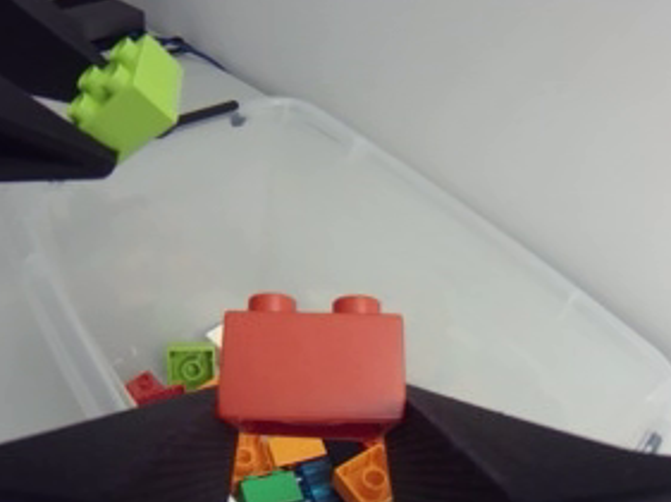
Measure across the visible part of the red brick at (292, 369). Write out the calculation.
Physical span ~ 3.1 cm
Endpoints: (218, 369), (404, 369)
Apparent span = 404 - 218 = 186 px
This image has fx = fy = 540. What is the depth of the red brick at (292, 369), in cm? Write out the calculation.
Depth = focal length * physical span / apparent span = 540 * 3.1 / 186 = 9.0 cm
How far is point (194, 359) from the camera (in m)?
0.349
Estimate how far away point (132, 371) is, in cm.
36.9
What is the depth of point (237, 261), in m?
0.372
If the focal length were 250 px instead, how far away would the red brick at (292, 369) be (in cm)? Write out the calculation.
Depth = focal length * physical span / apparent span = 250 * 3.1 / 186 = 4.2 cm
